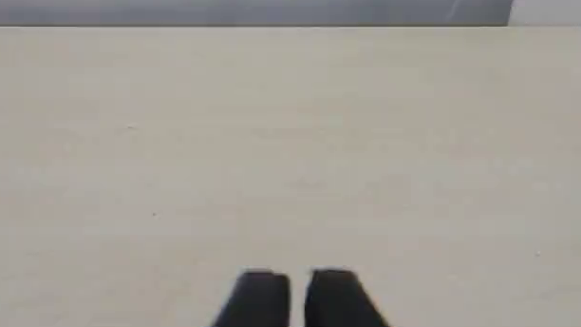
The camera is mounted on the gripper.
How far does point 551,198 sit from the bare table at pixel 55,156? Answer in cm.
around 29 cm

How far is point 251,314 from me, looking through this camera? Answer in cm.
around 10 cm

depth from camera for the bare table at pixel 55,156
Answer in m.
around 0.51 m

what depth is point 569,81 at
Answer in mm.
around 633 mm

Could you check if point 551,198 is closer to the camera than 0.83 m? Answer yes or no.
yes

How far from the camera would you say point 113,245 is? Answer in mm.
around 434 mm

